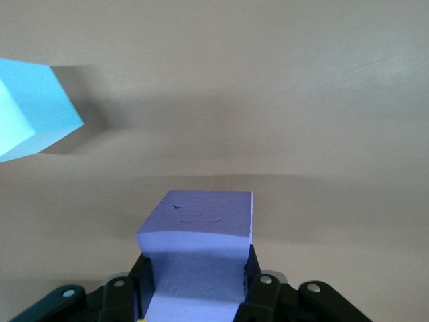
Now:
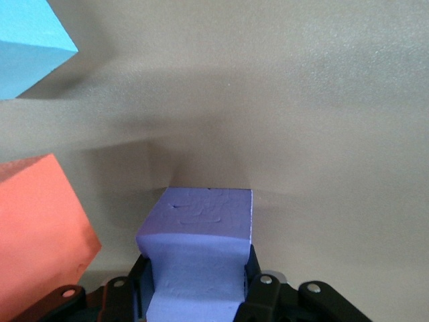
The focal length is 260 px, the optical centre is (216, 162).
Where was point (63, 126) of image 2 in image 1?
[70, 173]
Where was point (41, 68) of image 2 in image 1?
[57, 137]
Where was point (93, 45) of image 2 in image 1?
[93, 121]
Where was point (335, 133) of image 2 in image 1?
[258, 185]
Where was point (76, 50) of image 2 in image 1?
[83, 123]
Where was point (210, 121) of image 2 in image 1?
[172, 174]
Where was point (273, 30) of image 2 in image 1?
[212, 117]
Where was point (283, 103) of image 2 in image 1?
[221, 164]
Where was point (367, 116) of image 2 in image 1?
[279, 174]
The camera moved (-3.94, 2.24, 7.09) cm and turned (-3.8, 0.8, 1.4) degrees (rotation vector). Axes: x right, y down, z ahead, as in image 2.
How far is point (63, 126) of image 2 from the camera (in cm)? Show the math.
In image 1: (70, 173)
Lens distortion: small
Without the rotation = (70, 173) rotated by (3.8, -0.8, -1.4) degrees = (65, 159)
Disparity in y = 159 - 126 = 33 px
Pixels from centre = 159 - 162 = -3 px
Depth = (focal length * move down - pixels from centre * move ahead) / disparity = (260 * 2.24 - (-3) * 7.09) / 33 = (582.4 - (-21.27)) / 33 = 603.67 / 33 = 18.3 cm
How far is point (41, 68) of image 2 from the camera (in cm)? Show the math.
In image 1: (57, 137)
Lens distortion: small
Without the rotation = (57, 137) rotated by (3.8, -0.8, -1.4) degrees = (50, 123)
Disparity in y = 123 - 68 = 55 px
Pixels from centre = 123 - 162 = -39 px
Depth = (focal length * move down - pixels from centre * move ahead) / disparity = (260 * 2.24 - (-39) * 7.09) / 55 = (582.4 - (-276.51)) / 55 = 858.91 / 55 = 15.6 cm
